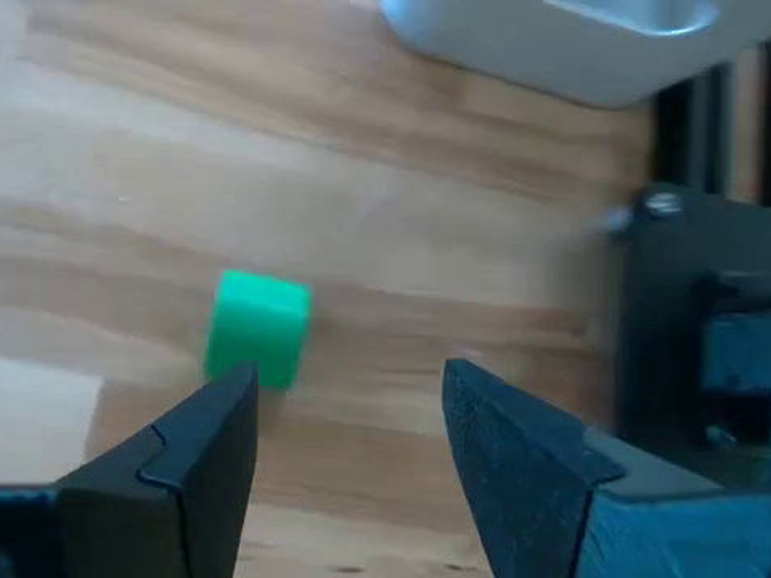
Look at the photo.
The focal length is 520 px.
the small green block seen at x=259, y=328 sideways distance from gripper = Left by 3 centimetres.
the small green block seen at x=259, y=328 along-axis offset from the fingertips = 6 centimetres.
